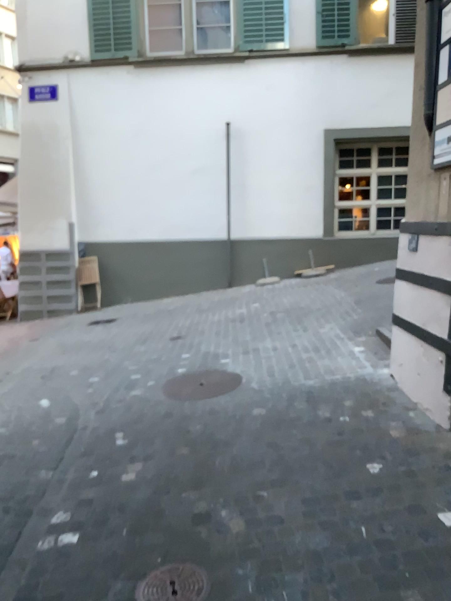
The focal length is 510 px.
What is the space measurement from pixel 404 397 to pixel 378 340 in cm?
146

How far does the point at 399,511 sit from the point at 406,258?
1.86 metres

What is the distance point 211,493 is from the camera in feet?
8.68

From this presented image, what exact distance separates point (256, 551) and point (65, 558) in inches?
33.2

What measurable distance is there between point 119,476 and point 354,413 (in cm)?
158

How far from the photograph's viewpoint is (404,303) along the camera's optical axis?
365 cm

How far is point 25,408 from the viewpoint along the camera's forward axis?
4.06 m

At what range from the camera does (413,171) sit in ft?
11.3

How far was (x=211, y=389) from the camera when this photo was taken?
4219 millimetres

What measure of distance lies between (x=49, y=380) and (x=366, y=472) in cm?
324

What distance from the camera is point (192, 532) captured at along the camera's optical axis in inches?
92.0

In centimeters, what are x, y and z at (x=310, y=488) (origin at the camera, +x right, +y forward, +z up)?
(44, 260, -100)

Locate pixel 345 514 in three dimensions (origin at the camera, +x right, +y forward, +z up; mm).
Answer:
(562, 2357, -1026)

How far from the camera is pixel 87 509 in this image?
2.61m

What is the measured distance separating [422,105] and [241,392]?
2.45m

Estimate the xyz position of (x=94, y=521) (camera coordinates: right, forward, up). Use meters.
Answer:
(-0.64, 2.50, -1.12)

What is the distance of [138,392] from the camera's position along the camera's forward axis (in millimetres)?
4395

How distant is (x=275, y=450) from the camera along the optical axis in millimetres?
3023
